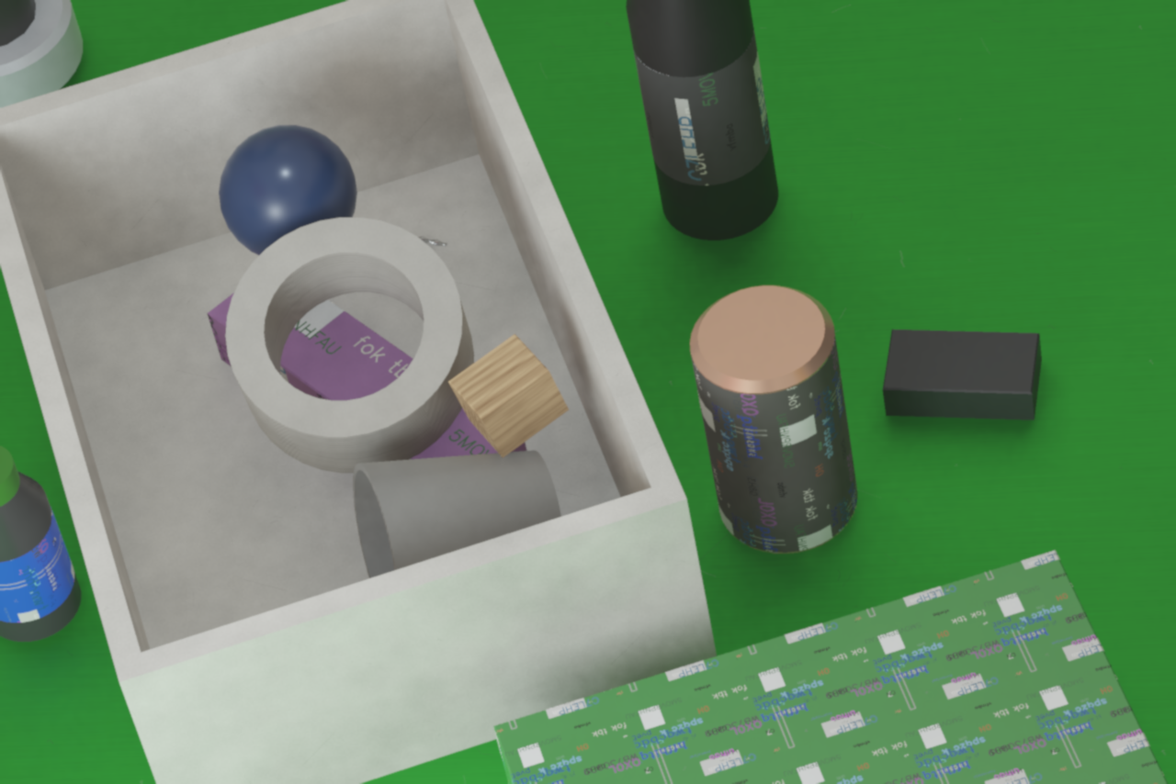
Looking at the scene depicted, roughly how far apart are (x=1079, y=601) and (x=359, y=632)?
0.319 m

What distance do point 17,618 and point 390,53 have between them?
34.8cm

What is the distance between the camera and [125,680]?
1782mm

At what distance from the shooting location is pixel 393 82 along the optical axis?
82.09 inches

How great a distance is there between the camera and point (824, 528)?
1.922 meters

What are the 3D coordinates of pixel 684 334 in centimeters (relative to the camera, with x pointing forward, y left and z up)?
(203.6, -4.8, 2.8)

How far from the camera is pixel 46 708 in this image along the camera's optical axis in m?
1.934

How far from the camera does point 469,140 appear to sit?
2129 millimetres

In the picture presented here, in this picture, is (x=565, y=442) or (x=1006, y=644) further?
(x=565, y=442)

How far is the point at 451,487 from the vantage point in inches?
74.04

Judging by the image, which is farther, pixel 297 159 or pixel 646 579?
pixel 297 159

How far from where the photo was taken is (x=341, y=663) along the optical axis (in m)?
1.816

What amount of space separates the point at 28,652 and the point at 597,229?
367 millimetres

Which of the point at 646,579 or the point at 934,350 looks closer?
the point at 646,579

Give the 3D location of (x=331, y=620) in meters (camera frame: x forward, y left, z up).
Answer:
(1.794, 0.112, -0.100)

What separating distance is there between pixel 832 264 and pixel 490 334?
175mm

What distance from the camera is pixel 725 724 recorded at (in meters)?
1.801
